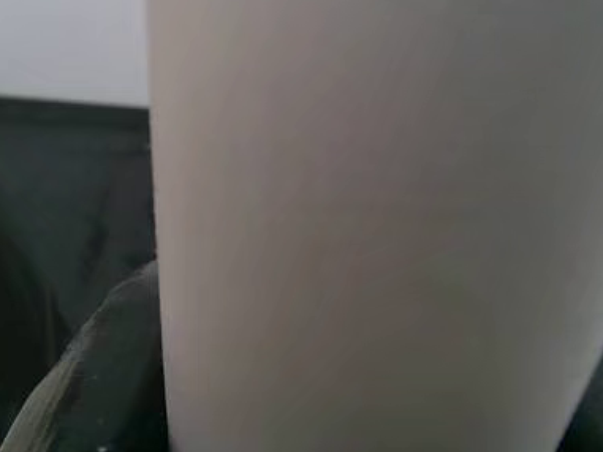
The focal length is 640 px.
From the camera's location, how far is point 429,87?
45 millimetres

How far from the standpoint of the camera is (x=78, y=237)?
326 millimetres

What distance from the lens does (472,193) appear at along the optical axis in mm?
50

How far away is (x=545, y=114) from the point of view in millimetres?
47

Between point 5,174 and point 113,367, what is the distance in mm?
344

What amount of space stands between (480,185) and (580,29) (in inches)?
0.51

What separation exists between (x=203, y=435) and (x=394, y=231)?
24 mm

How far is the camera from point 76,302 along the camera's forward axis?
277mm

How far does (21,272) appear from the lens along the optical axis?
0.948 feet

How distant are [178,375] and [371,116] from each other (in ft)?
0.091

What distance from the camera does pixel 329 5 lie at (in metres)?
0.043

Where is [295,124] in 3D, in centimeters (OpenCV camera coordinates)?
(-0.1, -0.8, 4.8)

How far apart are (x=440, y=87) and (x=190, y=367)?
3.0 centimetres

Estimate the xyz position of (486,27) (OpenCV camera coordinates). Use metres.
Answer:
(0.012, -0.013, 0.043)

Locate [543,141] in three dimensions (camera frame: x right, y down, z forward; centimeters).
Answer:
(1.8, -0.6, 4.9)

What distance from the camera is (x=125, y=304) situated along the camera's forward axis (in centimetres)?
6.7

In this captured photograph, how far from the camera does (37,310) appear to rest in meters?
0.267
